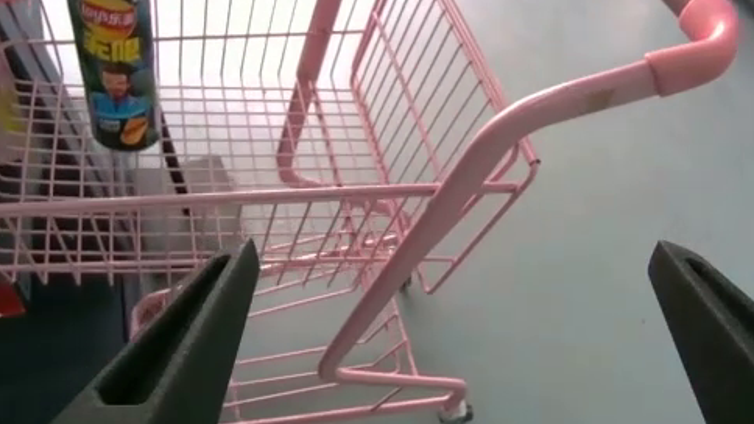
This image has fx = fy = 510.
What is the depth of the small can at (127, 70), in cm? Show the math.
Real size ≈ 6.0 cm
Edges: (84, 75), (152, 68)
Apparent size = sqrt((152 - 84)^2 + (75 - 68)^2) = 68 px
Distance = focal length * real size / apparent size = 510 * 6.0 / 68 = 45.0 cm
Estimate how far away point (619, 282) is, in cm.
139.9
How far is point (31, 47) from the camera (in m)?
0.555
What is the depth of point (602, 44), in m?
2.102
